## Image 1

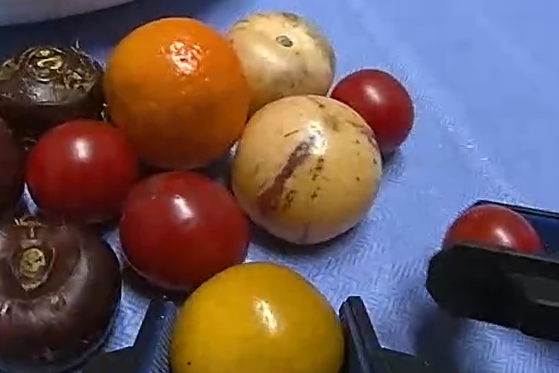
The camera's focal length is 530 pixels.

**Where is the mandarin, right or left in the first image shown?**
Left.

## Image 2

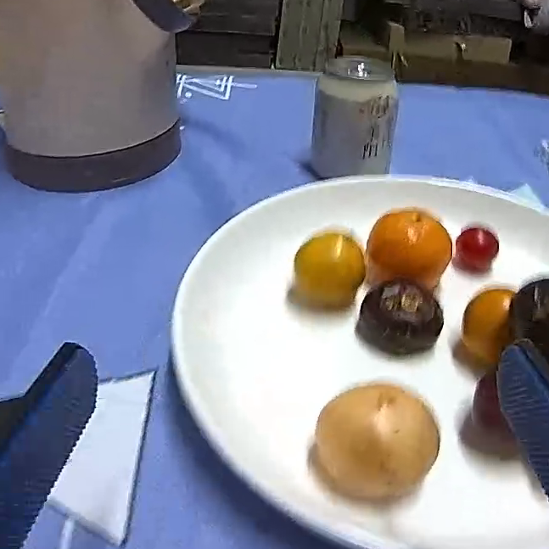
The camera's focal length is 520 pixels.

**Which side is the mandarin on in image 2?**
Right.

